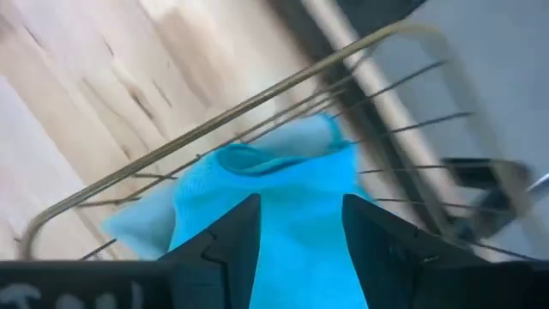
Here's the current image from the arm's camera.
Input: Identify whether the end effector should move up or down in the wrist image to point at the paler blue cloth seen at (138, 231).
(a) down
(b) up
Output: (a)
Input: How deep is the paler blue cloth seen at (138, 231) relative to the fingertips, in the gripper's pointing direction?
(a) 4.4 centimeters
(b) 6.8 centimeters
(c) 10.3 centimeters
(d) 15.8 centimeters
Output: (a)
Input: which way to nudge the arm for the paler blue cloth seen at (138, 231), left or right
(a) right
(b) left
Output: (b)
